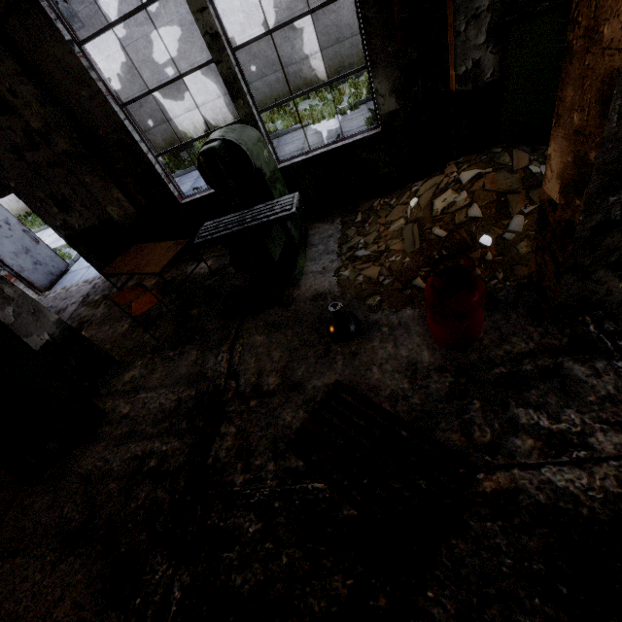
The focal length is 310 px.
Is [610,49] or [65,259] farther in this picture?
[65,259]

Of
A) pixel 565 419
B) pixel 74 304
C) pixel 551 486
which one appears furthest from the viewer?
pixel 74 304

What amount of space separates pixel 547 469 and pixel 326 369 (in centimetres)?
197

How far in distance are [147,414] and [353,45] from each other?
14.2 meters

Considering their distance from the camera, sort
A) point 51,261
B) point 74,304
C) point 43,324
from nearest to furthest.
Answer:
1. point 43,324
2. point 74,304
3. point 51,261

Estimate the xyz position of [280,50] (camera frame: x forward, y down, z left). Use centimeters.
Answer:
(1185, -994, 117)

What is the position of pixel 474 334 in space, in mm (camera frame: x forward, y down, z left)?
(2809, 215, -1479)

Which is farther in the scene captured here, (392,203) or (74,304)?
(74,304)

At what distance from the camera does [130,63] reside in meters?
12.4

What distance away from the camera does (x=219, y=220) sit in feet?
14.1

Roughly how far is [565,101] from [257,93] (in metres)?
13.8

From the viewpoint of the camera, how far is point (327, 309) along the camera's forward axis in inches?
157

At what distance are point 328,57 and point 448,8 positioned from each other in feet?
33.8

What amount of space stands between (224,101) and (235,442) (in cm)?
1456

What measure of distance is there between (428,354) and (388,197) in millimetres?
2974

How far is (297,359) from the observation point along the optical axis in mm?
3615

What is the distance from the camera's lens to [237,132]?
12.5 feet

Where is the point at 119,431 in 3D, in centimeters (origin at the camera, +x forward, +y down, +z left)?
(384, 148, 237)

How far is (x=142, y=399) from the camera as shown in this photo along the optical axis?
407 cm

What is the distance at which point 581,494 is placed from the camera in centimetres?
202

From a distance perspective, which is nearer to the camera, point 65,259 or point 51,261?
point 51,261

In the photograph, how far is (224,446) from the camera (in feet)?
10.4

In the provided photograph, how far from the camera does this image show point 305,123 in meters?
10.2
